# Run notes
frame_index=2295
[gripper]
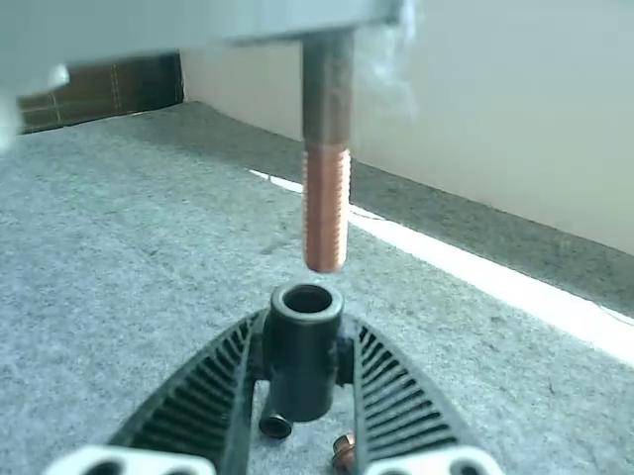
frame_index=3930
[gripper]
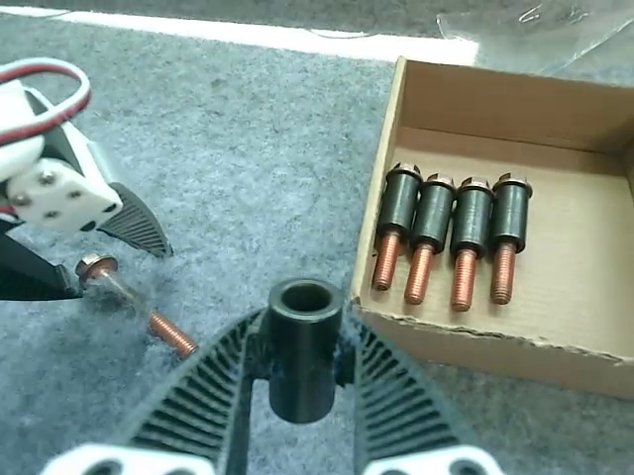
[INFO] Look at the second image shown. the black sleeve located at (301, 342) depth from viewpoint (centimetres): 11.0
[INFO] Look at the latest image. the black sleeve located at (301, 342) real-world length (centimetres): 4.0
